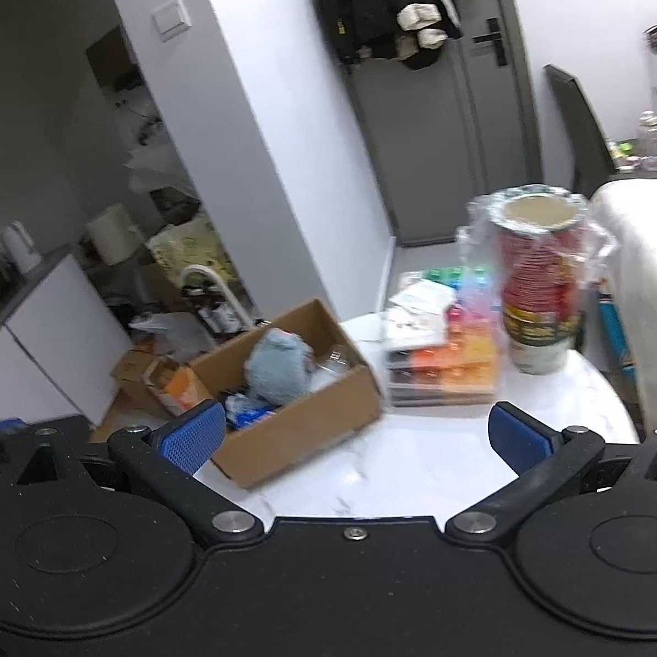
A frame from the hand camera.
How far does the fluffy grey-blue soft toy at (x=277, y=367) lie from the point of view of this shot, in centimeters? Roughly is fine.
~49 cm.
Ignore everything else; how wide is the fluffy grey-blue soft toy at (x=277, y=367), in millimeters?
~81 mm.
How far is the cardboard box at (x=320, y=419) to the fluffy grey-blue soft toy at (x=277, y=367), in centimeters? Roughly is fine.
~9 cm.
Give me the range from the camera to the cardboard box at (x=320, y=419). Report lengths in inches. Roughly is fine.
~17 in.
